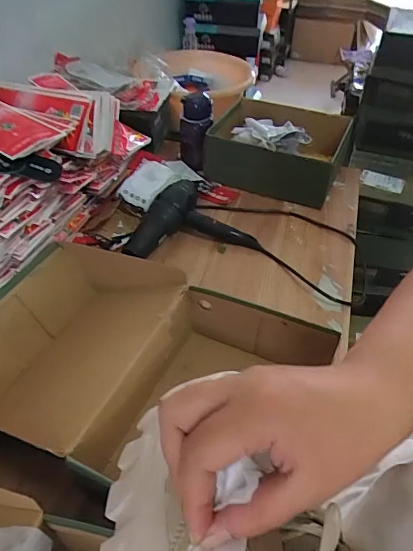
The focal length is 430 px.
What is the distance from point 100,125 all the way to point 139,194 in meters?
0.17

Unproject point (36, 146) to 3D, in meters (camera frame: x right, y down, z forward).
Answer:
(-0.296, -0.223, 0.744)

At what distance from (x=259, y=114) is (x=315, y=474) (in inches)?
42.27

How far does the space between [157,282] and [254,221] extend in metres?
0.37

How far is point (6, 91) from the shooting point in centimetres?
89.7

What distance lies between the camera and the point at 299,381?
0.21m

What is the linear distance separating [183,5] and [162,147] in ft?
4.22

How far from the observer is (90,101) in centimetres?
90.5

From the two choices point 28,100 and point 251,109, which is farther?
point 251,109

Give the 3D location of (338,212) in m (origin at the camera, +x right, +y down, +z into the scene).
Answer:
(0.321, -0.154, 1.039)

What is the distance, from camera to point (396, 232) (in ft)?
4.12

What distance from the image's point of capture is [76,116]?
87.1 centimetres

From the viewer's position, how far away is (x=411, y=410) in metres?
0.22

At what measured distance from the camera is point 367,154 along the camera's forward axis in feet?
4.71

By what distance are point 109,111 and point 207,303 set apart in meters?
0.53

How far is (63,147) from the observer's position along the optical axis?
0.87m

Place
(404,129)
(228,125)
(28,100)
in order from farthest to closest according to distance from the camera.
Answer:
(404,129)
(228,125)
(28,100)

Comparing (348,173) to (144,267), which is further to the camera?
(348,173)

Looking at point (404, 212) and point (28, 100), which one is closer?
point (28, 100)

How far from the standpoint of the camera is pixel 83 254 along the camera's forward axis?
75.9 cm

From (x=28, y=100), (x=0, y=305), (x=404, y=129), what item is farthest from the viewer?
(x=404, y=129)

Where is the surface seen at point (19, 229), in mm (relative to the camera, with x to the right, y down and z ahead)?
(-333, -81, 763)

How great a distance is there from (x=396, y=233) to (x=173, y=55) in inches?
43.74
